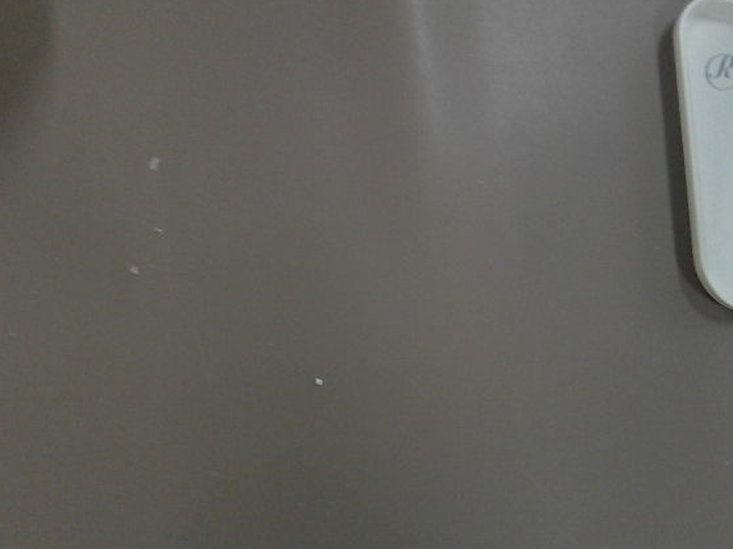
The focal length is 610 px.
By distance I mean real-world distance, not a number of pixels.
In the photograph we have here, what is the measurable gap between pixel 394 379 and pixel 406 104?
0.172 metres

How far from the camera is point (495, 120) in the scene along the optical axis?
1.292 feet

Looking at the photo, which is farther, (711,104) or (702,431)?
(711,104)

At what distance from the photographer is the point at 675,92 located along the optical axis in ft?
1.364

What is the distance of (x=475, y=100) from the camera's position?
0.395m

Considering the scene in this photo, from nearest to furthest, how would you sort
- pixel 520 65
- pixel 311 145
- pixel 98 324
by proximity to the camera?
pixel 98 324, pixel 311 145, pixel 520 65

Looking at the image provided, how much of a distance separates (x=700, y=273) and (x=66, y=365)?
15.36 inches

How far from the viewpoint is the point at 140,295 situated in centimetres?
35.3

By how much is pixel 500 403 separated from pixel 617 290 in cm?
10.6

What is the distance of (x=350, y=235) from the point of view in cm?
37.3

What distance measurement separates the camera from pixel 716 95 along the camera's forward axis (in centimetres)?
41.5

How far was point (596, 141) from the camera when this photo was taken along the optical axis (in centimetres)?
39.9

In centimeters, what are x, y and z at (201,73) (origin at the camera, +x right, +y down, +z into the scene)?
(-10.0, -12.2, 37.6)

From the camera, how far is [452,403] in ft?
1.199

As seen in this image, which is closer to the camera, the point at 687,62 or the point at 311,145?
the point at 311,145

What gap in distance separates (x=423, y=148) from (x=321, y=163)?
66mm

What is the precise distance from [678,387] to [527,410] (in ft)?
0.331

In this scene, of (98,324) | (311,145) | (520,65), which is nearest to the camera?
(98,324)

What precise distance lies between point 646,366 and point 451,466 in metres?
0.140

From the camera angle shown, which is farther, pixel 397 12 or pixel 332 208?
pixel 397 12

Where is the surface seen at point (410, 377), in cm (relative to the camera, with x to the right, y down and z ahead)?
(2.6, 6.2, 36.6)

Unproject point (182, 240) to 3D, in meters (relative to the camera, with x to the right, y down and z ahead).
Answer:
(-0.106, -0.020, 0.360)

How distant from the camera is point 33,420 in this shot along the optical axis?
335 mm
